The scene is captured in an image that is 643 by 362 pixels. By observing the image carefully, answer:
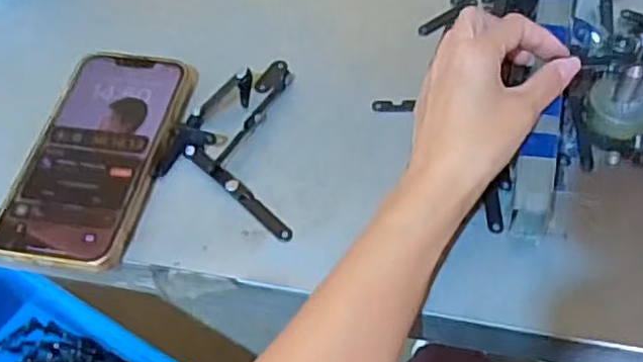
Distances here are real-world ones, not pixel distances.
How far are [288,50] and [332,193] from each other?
122mm

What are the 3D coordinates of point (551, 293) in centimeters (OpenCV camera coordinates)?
(12.2, 5.9, 36.1)

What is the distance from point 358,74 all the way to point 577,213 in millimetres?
166

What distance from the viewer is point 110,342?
1.19 m

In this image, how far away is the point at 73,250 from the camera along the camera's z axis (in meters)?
0.39

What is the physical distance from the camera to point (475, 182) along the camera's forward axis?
0.35m

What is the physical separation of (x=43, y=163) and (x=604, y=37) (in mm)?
357

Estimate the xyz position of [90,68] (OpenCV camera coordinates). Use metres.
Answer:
(-0.146, -0.072, 0.470)

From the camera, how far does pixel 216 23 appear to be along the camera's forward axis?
499 mm

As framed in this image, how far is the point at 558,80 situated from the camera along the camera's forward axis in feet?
1.26

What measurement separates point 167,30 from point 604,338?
34.3 cm

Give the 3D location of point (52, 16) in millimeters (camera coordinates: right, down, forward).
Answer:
(-185, -115, 515)

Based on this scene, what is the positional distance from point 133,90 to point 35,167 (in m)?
0.07

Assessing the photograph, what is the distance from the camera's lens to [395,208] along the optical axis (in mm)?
349

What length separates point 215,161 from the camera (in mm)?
422

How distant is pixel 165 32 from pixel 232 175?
137 millimetres

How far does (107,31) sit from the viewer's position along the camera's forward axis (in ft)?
1.64

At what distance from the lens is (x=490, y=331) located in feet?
1.18
